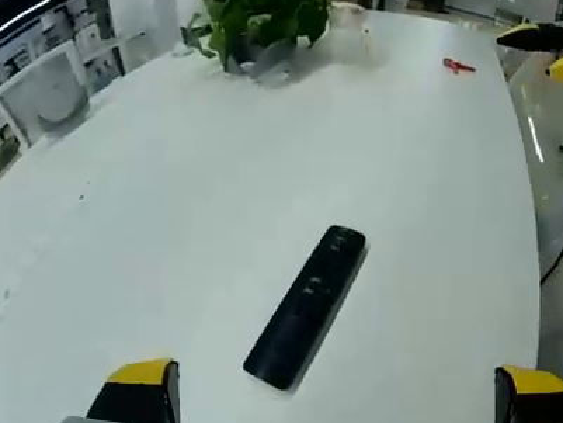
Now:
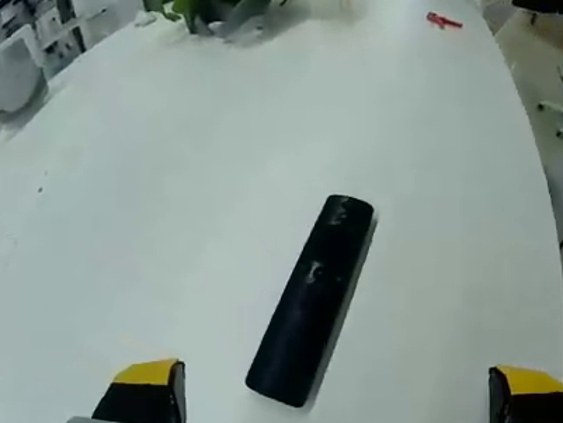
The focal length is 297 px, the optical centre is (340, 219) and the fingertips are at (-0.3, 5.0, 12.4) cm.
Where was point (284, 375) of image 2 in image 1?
[275, 364]
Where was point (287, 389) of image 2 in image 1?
[276, 376]
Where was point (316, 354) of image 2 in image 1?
[304, 349]
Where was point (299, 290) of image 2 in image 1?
[297, 299]
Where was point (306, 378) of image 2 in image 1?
[293, 368]
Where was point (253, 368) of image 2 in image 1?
[250, 356]
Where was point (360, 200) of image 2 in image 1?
[355, 231]
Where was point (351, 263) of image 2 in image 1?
[343, 280]
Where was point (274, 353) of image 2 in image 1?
[269, 346]
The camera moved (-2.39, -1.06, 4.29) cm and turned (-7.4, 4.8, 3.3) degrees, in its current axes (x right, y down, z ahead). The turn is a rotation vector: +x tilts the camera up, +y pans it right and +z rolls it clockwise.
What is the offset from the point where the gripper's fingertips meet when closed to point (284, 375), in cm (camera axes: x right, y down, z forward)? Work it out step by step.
Match in image 1: (275, 364)
Lens distortion: large, but it mostly cancels out here
Without the rotation = (275, 364) rotated by (7.4, -4.8, -3.3) degrees = (260, 325)
Parallax in y = 325 - 375 = -50 px
Pixels from centre = 325 - 219 = 106 px
Depth = (focal length * move down - pixels from centre * move ahead) / parallax = (297 * (-1.06) - 106 * 4.29) / (-50) = (-314.82 - 454.74) / (-50) = -769.56 / (-50) = 15.4 cm
Right of the camera ≈ -3.3 cm
Down from the camera ≈ 9.1 cm
Offset = (right, down, depth) - fingertips = (-3.3, 9.1, 15.4) - (-0.3, 5.0, 12.4) = (-3.0, 4.1, 3.0) cm
Between the fingers? no
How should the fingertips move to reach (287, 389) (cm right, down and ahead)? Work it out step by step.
Match in image 1: (276, 376)
Lens distortion: large, but it mostly cancels out here
Without the rotation = (276, 376) rotated by (7.4, -4.8, -3.3) degrees = (262, 336)
Parallax in y = 336 - 389 = -53 px
Pixels from centre = 336 - 219 = 117 px
Depth = (focal length * move down - pixels from centre * move ahead) / parallax = (297 * (-1.06) - 117 * 4.29) / (-53) = (-314.82 - 501.93) / (-53) = -816.75 / (-53) = 15.4 cm
Right of the camera ≈ -3.2 cm
Down from the camera ≈ 10.1 cm
Offset = (right, down, depth) - fingertips = (-3.2, 10.1, 15.4) - (-0.3, 5.0, 12.4) = (-2.9, 5.1, 3.0) cm
Between the fingers? no
